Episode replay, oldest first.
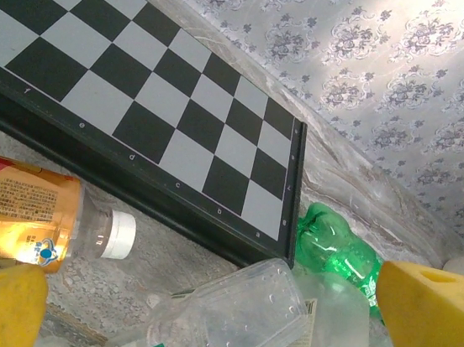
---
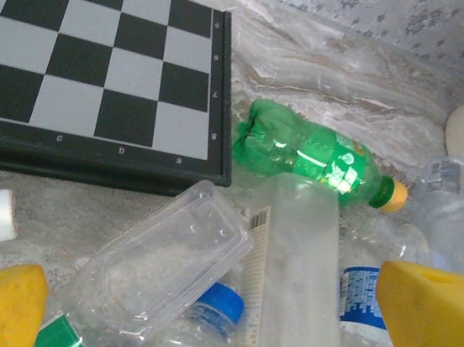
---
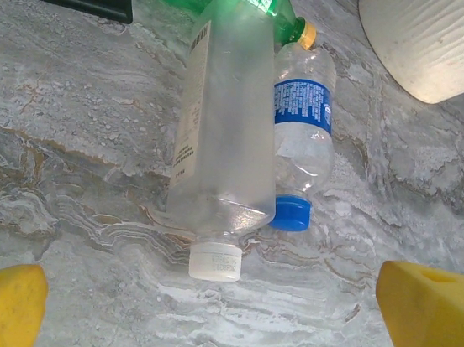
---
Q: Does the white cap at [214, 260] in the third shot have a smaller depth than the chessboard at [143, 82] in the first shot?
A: yes
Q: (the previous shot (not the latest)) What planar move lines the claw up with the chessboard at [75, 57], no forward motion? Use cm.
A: left: 10 cm, up: 4 cm
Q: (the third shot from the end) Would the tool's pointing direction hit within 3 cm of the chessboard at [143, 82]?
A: no
